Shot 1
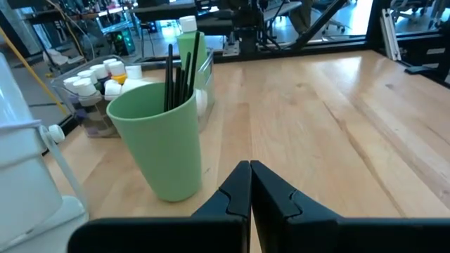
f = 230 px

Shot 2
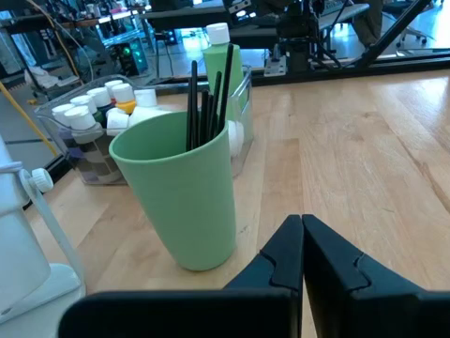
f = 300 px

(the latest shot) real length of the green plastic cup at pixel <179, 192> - 138 millimetres
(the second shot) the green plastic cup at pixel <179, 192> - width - 78 millimetres
